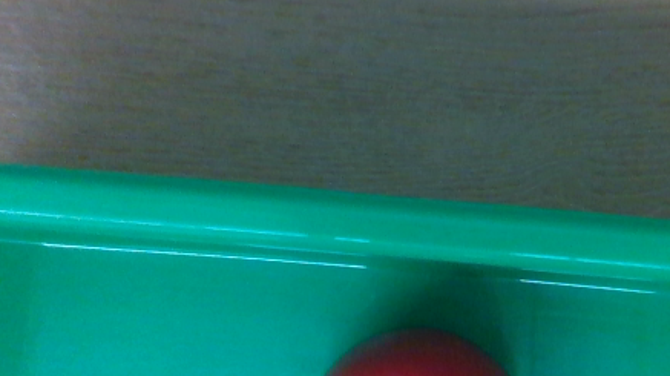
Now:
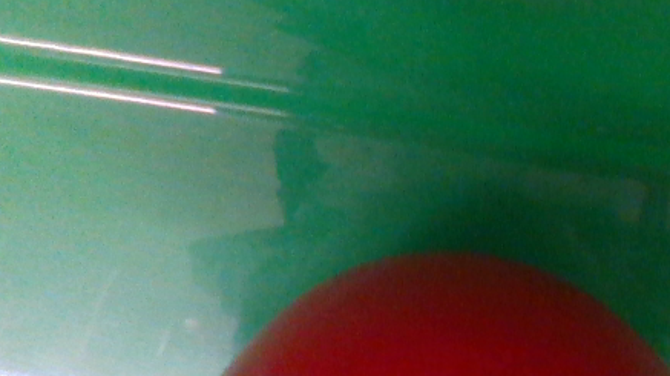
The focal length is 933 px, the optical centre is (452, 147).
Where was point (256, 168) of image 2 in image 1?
[326, 290]
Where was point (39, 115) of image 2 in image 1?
[220, 272]
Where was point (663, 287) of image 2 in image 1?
[529, 336]
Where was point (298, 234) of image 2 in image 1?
[348, 321]
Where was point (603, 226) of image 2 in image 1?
[497, 308]
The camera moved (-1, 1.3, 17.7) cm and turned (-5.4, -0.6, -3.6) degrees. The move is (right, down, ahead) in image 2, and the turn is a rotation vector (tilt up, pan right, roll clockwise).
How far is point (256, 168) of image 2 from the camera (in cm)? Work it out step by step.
Same point in image 1: (326, 290)
Lens distortion: small
Corrected for the turn = (326, 290) rotated by (5.4, 0.6, 3.6) degrees = (331, 193)
Disparity in x = 331 - 256 = 75 px
Pixels from centre = 331 - 452 = -121 px
Depth = (focal length * move right - pixels from centre * move ahead) / disparity = (933 * (-1) - (-121) * 17.7) / 75 = (-933 - (-2141.7)) / 75 = 1208.7 / 75 = 16.1 cm
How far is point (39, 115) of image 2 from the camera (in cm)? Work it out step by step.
Same point in image 1: (220, 272)
Lens distortion: small
Corrected for the turn = (220, 272) rotated by (5.4, 0.6, 3.6) degrees = (227, 169)
Disparity in x = 227 - 39 = 188 px
Pixels from centre = 227 - 452 = -225 px
Depth = (focal length * move right - pixels from centre * move ahead) / disparity = (933 * (-1) - (-225) * 17.7) / 188 = (-933 - (-3982.5)) / 188 = 3049.5 / 188 = 16.2 cm
